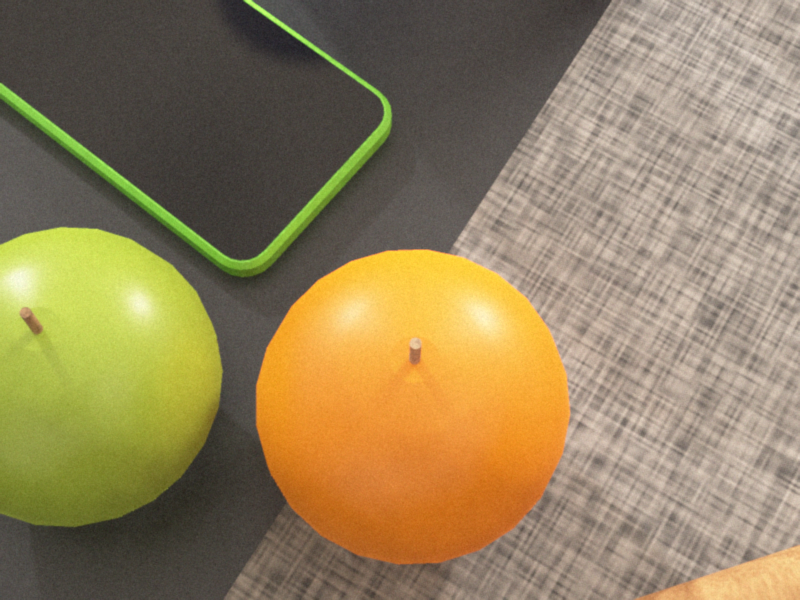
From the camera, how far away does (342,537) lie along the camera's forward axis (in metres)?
0.29

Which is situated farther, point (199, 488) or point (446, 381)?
point (199, 488)

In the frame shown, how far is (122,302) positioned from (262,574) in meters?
0.08

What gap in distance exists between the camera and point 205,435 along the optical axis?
0.31m

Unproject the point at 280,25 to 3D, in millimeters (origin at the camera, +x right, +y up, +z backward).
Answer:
(-35, 81, -383)

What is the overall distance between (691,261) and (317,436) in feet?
0.44

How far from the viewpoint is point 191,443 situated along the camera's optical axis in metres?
0.31

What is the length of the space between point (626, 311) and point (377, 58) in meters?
0.11

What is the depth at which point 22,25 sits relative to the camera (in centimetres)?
38.2

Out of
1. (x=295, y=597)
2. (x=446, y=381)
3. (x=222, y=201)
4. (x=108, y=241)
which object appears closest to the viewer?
(x=446, y=381)

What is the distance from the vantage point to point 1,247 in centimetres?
30.5

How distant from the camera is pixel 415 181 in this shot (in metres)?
0.37

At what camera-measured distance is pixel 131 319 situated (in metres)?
0.29

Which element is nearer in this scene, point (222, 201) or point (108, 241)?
point (108, 241)

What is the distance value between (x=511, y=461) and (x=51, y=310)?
106 mm

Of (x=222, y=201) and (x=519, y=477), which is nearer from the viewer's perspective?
(x=519, y=477)

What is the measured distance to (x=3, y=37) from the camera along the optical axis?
14.99 inches

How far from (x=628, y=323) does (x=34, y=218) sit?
0.17 m

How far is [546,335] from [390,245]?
78mm

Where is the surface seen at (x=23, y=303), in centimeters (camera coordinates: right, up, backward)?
(-8.3, -0.1, -28.9)

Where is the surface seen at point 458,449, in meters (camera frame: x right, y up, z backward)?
(0.012, -0.032, -0.279)

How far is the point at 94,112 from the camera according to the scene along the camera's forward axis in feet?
1.22

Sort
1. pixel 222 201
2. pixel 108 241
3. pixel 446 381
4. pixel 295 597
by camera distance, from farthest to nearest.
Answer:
pixel 222 201
pixel 295 597
pixel 108 241
pixel 446 381
